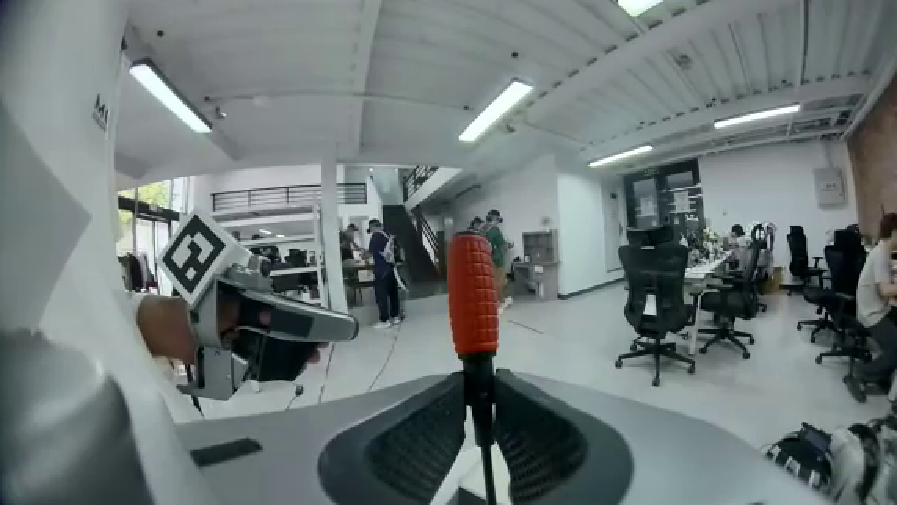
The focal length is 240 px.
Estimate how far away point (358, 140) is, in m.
2.579
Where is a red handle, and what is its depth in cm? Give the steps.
Pixel: (469, 264)
Opposite edges: (467, 232), (476, 352)
Span in pixels = √((476 - 467)² + (352 - 232)²) = 120 px
Real span ≈ 5.9 cm
Depth = focal length × real span / span in pixels = 240 × 5.9 / 120 = 11.8 cm
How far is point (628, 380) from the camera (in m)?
1.537
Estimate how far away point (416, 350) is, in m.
2.390
